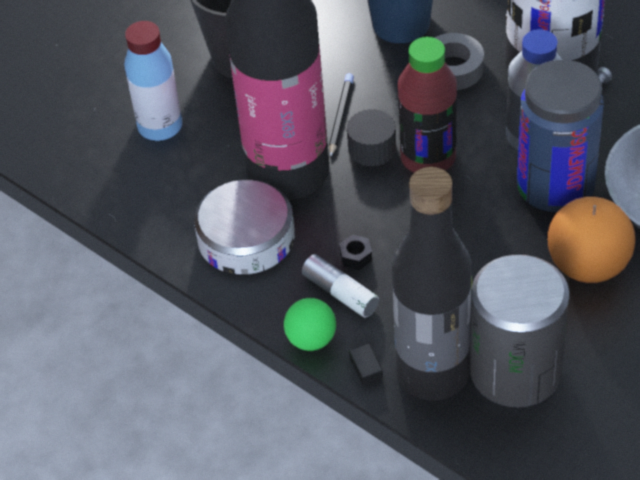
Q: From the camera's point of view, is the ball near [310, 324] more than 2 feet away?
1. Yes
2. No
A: 1.
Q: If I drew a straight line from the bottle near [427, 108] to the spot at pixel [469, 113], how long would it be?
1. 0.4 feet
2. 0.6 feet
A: 1.
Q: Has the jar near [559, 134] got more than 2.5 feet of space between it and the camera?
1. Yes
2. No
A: 1.
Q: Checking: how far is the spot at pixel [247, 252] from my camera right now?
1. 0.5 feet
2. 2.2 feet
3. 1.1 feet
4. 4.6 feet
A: 4.
